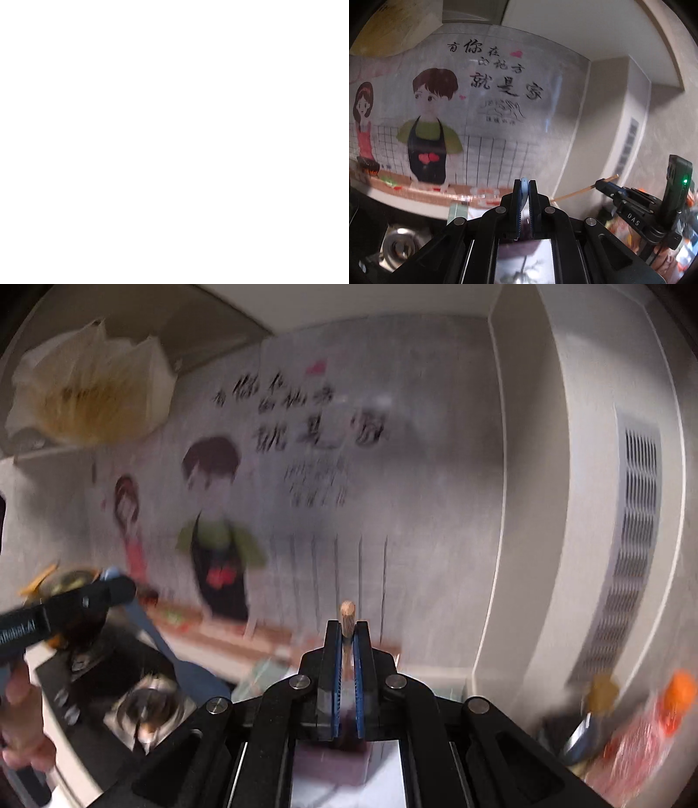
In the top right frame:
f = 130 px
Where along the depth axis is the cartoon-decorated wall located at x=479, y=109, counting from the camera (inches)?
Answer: 15.1 in.
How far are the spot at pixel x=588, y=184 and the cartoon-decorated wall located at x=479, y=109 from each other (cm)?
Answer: 43.2 cm.
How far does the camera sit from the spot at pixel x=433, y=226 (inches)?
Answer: 13.1 in.
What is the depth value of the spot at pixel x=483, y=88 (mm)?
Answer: 364 mm.
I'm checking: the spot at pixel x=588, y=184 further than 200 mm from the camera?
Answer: Yes.
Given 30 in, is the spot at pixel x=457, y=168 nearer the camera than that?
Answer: Yes.
